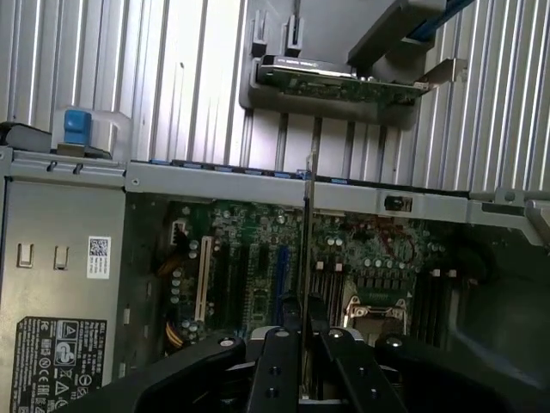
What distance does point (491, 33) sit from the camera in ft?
1.340

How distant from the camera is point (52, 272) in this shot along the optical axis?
200 mm

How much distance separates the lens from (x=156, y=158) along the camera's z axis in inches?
14.24

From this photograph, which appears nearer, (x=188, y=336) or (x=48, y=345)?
(x=48, y=345)

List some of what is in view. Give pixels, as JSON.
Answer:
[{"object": "ram", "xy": [308, 224]}]

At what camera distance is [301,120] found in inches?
15.18

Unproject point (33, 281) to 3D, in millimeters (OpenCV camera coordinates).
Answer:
(-143, 42, 198)

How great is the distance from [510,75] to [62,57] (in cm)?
51.5

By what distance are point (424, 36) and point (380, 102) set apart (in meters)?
0.080

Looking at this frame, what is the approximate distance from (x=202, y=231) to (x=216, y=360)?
271 mm

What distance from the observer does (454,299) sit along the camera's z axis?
39.7 cm

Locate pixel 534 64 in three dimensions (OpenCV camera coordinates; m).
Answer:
(0.327, -0.183, 0.419)

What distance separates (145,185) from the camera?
202 mm

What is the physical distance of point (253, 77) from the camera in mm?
335

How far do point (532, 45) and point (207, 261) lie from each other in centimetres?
47.3

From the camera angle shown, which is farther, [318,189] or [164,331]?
[164,331]

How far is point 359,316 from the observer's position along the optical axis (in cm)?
38.2

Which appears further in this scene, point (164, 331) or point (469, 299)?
point (469, 299)
